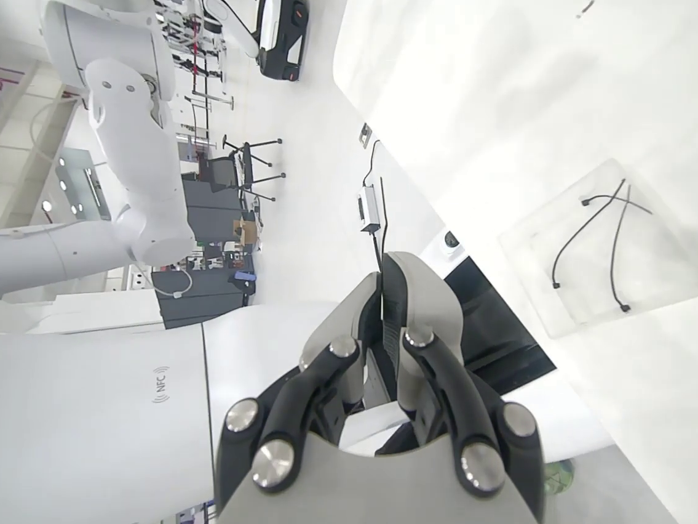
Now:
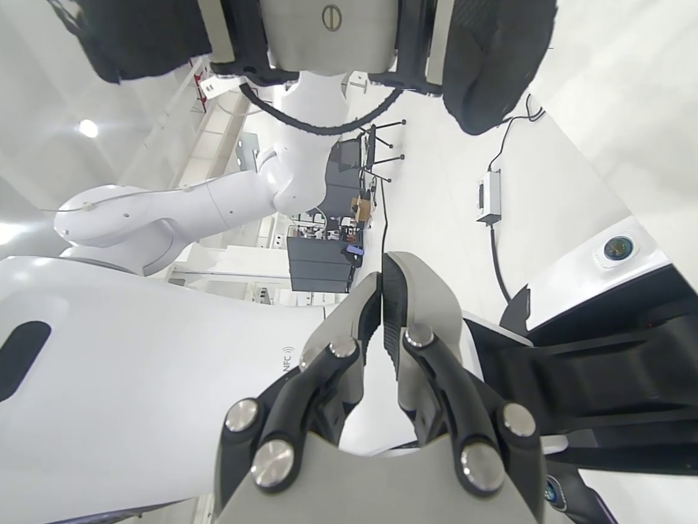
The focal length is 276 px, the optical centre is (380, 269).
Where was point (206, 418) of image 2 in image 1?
[62, 468]
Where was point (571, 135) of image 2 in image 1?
[394, 156]
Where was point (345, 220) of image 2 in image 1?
[229, 245]
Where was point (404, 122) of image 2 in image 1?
[281, 141]
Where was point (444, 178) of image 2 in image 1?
[326, 194]
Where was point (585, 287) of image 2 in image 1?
[440, 270]
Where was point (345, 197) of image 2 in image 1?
[225, 220]
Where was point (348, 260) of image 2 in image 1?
[238, 289]
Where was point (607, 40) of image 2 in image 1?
[403, 92]
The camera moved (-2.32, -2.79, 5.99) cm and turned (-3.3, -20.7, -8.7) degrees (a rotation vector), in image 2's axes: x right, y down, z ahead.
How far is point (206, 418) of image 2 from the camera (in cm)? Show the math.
Match in image 1: (62, 468)
Lens distortion: small
With the camera's turn undone = (62, 468) rotated by (3.3, 20.7, 8.7) degrees = (220, 368)
Parallax in y = 368 − 418 = -50 px
Pixels from centre = 368 − 269 = 99 px
Depth = (focal length × move down − pixels from centre × move ahead) / parallax = (276 × (-2.79) − 99 × 5.99) / (-50) = (-770.04 − 593.01) / (-50) = -1363.05 / (-50) = 27.3 cm
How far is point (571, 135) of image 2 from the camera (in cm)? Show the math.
Match in image 1: (394, 156)
Lens distortion: small
With the camera's turn undone = (394, 156) rotated by (3.3, 20.7, 8.7) degrees = (524, 136)
Parallax in x = 524 − 571 = -47 px
Pixels from centre = 524 − 380 = 144 px
Depth = (focal length × move right − pixels from centre × move ahead) / parallax = (276 × (-2.32) − 144 × 5.99) / (-47) = (-640.32 − 862.56) / (-47) = -1502.88 / (-47) = 32.0 cm
